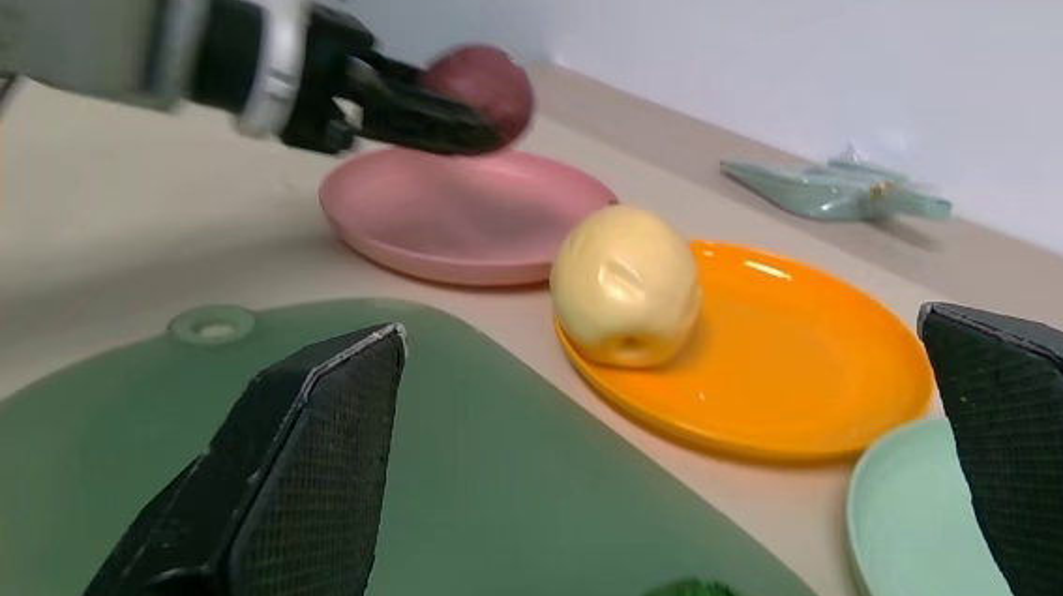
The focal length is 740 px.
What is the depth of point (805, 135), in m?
0.747
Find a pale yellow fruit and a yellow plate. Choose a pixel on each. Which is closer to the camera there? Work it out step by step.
Pale yellow fruit: at (627, 291), depth ≈ 33.8 cm
Yellow plate: at (797, 370), depth ≈ 38.6 cm
Depths: 33.8 < 38.6
Closer to the camera: pale yellow fruit
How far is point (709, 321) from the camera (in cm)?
41.8
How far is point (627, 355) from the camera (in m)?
0.351
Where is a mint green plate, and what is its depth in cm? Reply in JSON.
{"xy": [902, 576], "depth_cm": 26.3}
